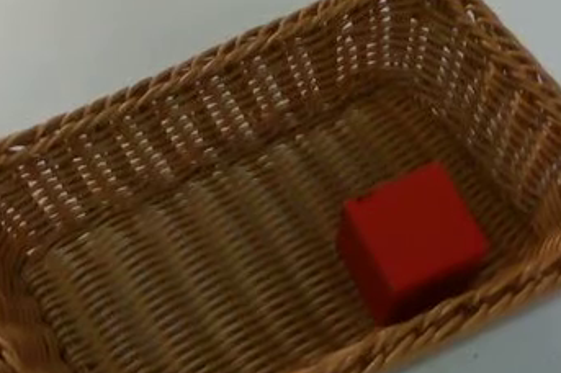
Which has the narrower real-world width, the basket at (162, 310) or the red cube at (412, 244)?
The red cube

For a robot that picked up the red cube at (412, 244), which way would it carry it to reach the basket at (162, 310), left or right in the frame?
Left

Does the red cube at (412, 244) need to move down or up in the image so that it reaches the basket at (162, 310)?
Down

